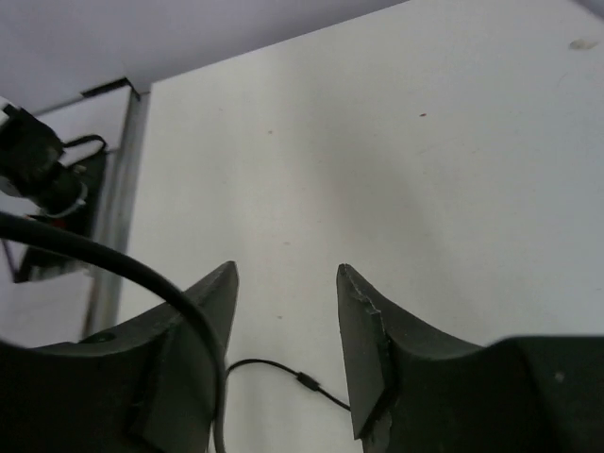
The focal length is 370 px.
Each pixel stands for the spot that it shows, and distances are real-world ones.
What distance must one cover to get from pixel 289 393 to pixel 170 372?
0.27 m

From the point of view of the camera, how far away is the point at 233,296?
14.6 centimetres

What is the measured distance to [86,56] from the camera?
0.68m

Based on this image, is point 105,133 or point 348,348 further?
point 105,133

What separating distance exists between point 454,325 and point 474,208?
0.13 meters

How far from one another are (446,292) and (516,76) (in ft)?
1.11

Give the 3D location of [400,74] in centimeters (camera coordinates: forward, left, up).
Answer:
(54.8, -14.7, 23.6)

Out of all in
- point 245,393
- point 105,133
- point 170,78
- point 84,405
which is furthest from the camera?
point 170,78

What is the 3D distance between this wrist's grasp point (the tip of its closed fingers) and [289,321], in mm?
223

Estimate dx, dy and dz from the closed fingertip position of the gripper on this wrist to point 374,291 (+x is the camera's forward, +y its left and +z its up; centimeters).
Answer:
(-3.5, -2.9, -0.2)

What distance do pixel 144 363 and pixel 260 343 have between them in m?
0.31

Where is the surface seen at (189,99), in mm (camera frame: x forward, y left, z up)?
(643, 198, 232)

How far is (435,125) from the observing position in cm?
46.9

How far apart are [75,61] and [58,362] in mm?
825

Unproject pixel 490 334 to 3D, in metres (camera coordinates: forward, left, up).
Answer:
(0.312, -0.160, -0.087)

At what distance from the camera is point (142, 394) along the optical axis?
0.06 meters

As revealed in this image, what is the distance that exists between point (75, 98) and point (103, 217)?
376 millimetres

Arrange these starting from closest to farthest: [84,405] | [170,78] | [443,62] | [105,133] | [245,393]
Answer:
[84,405], [245,393], [443,62], [105,133], [170,78]

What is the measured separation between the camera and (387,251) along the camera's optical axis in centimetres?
38.1

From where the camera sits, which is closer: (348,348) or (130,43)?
(348,348)

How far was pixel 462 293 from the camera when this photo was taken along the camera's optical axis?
33.7 cm

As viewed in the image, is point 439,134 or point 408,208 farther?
point 439,134

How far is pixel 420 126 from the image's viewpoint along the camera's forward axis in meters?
0.47

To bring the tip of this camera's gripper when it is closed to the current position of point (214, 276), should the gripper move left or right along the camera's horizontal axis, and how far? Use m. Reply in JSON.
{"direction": "left", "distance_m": 0.024}

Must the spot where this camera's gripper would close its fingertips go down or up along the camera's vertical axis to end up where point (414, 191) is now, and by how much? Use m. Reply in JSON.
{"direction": "up", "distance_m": 0.063}

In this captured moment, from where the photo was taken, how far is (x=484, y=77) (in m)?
0.50

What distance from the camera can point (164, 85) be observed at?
0.69 meters
